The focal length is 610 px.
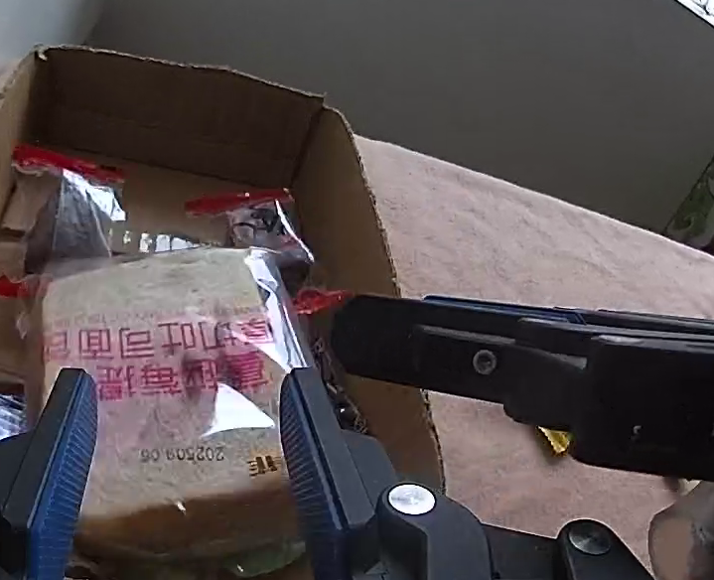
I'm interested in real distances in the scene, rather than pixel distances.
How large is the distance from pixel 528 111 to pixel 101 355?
0.881 m

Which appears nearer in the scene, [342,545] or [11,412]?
[342,545]

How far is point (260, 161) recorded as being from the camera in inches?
13.16

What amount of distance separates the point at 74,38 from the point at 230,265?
1.684 feet

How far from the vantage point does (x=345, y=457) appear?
0.093 meters

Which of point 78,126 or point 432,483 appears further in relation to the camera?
point 78,126

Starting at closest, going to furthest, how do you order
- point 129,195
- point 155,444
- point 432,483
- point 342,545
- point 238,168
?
point 342,545 < point 155,444 < point 432,483 < point 129,195 < point 238,168

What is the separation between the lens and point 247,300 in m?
0.209

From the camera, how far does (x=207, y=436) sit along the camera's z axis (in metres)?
0.164

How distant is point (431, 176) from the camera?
435 millimetres

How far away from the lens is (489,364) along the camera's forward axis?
4.63 inches

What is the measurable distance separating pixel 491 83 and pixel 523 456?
71.8cm

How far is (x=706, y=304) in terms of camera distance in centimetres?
49.9

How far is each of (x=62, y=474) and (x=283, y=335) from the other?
4.75 inches

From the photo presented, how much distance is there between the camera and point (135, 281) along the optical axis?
20.4cm

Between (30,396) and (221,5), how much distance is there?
0.707 meters

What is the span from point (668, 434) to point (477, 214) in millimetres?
356

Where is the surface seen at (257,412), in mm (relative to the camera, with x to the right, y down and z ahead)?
(-28, 36, 176)

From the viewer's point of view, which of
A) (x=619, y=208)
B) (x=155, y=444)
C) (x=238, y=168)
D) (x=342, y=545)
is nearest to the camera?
(x=342, y=545)

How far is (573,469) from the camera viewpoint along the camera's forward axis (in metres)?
0.294

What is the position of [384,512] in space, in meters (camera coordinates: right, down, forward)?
(0.005, 0.030, 0.080)

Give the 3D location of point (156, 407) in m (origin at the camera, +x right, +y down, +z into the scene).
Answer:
(-0.056, 0.035, 0.167)

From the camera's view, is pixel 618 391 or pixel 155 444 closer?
pixel 618 391
